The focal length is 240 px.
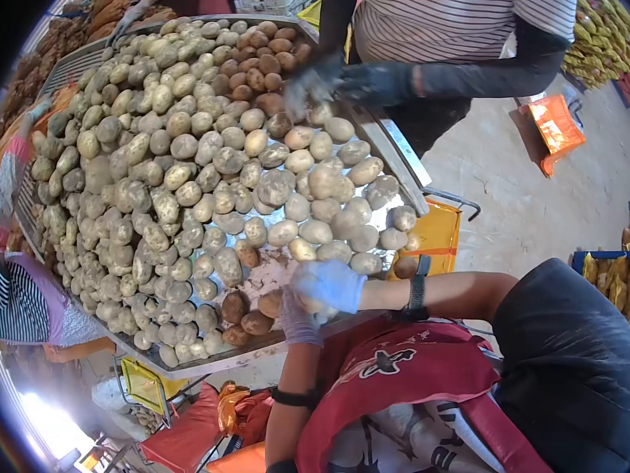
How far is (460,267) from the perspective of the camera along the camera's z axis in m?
1.251

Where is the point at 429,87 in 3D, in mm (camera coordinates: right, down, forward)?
(186, -254, 320)

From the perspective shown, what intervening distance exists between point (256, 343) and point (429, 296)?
370mm

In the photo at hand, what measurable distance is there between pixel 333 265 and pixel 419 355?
181 mm

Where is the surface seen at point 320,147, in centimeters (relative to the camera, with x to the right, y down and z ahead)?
(0.9, -18.1, 47.2)

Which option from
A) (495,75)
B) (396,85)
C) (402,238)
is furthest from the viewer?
(402,238)

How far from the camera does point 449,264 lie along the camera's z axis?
541 millimetres

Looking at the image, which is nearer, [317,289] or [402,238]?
[317,289]

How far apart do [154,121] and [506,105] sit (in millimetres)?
2318

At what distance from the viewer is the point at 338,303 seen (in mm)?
333

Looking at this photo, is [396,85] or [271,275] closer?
[396,85]

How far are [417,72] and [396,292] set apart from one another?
369mm

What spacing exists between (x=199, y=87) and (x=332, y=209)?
0.424m

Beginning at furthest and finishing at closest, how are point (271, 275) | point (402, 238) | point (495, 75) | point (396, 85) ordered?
point (271, 275) > point (402, 238) > point (396, 85) > point (495, 75)

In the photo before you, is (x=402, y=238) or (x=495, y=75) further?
(x=402, y=238)

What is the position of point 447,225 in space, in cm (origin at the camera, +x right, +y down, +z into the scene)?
(41.8, -3.5, 68.7)

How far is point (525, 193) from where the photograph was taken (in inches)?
50.50

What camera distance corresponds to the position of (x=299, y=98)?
35.3cm

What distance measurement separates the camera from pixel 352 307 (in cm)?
33.4

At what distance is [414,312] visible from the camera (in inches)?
12.59

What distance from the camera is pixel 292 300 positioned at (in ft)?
1.241

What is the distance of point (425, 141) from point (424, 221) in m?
0.264

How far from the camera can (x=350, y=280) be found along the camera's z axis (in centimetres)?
34.5
